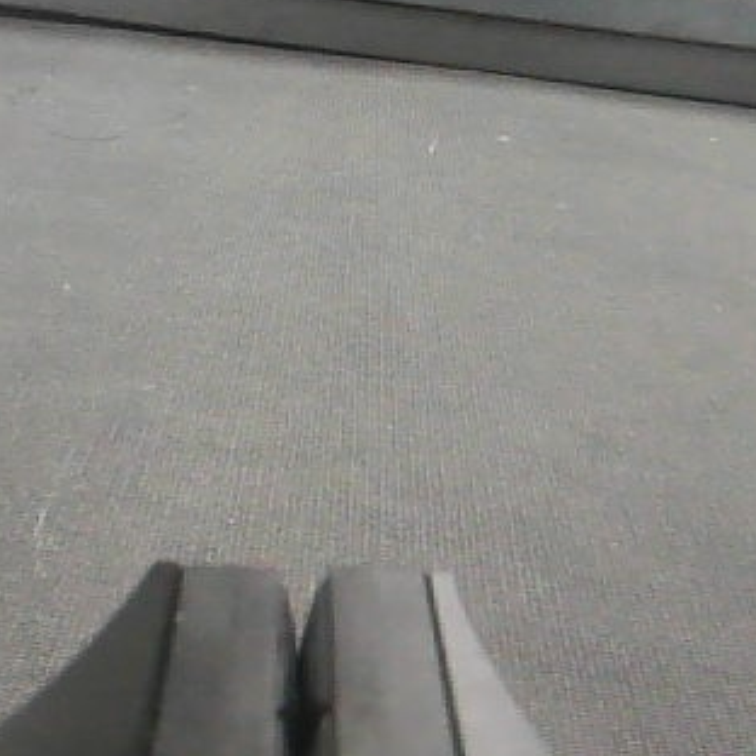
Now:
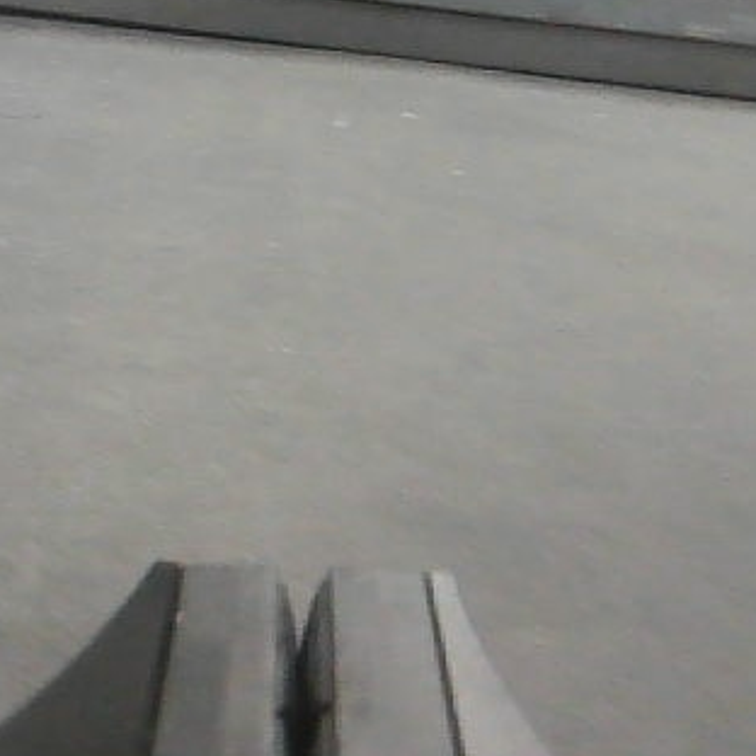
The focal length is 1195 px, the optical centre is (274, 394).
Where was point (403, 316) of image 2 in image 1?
[519, 384]
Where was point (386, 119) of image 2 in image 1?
[482, 144]
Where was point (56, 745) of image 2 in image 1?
on the gripper
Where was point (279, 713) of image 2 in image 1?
on the gripper
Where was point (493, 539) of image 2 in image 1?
[651, 691]
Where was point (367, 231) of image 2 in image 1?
[471, 277]
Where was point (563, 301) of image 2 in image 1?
[700, 366]
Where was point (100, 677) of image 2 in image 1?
on the gripper
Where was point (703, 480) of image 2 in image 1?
out of view
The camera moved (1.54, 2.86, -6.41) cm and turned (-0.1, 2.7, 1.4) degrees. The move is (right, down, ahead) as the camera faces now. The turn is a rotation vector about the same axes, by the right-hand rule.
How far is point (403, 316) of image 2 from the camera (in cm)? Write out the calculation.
Match in image 1: (519, 384)
Lens distortion: small
Without the rotation = (519, 384) rotated by (0.1, -2.7, -1.4) degrees = (461, 377)
Disparity in y = 377 - 316 = 61 px
Pixels from centre = 377 - 394 = -17 px
Depth = (focal length * move down - pixels from centre * move ahead) / disparity = (1195 * 2.86 - (-17) * (-6.41)) / 61 = (3417.7 - 108.97) / 61 = 3308.73 / 61 = 54.2 cm
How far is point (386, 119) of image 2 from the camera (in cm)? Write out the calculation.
Match in image 1: (482, 144)
Lens distortion: small
Without the rotation = (482, 144) rotated by (0.1, -2.7, -1.4) degrees = (418, 139)
Disparity in x = 418 - 386 = 32 px
Pixels from centre = 418 - 274 = 144 px
Depth = (focal length * move right - pixels from centre * move ahead) / disparity = (1195 * 1.54 - 144 * (-6.41)) / 32 = (1840.3 - (-923.04)) / 32 = 2763.34 / 32 = 86.4 cm
